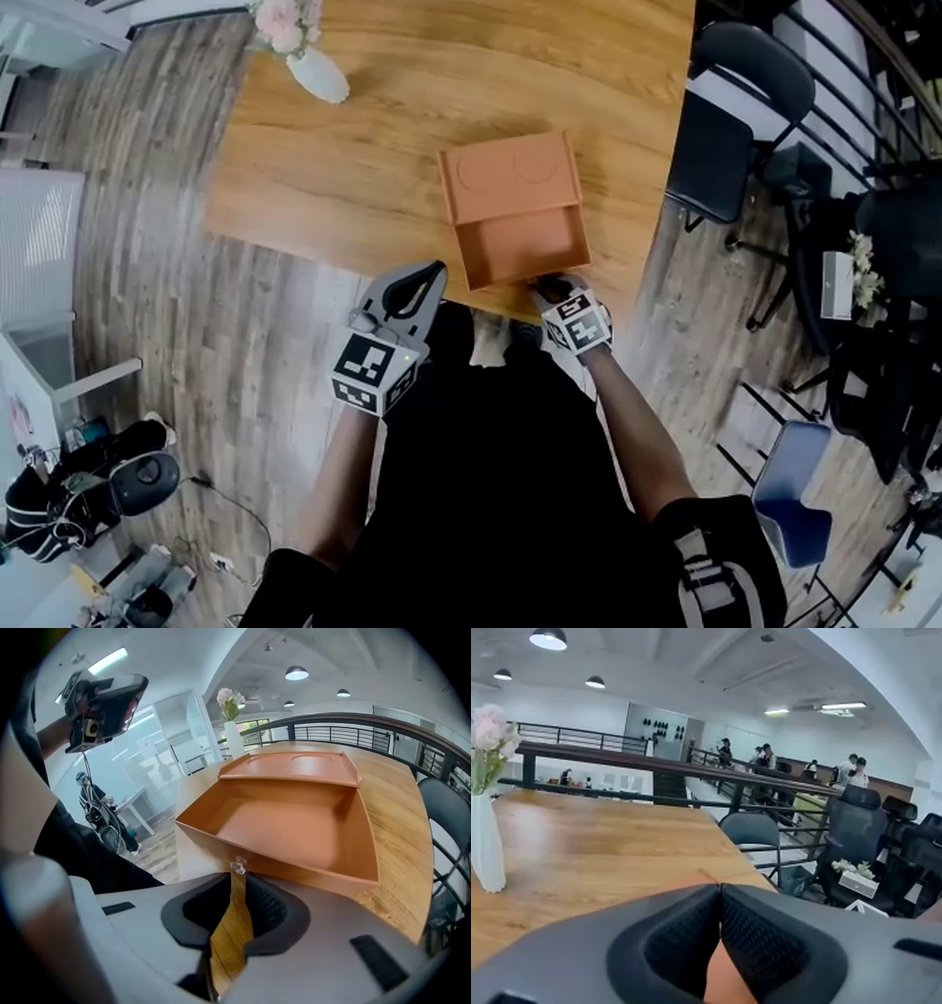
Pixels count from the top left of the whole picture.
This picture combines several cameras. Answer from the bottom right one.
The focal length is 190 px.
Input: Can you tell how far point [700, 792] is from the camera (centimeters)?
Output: Roughly 536.4 cm.
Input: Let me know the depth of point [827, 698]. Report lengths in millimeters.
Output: Roughly 4438 mm.
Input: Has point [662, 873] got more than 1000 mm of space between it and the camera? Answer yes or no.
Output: No.
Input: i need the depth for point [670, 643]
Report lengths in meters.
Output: Roughly 4.055 m.
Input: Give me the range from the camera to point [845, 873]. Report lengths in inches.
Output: Roughly 49.8 in.
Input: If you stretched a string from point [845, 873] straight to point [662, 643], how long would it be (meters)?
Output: Roughly 6.434 m.
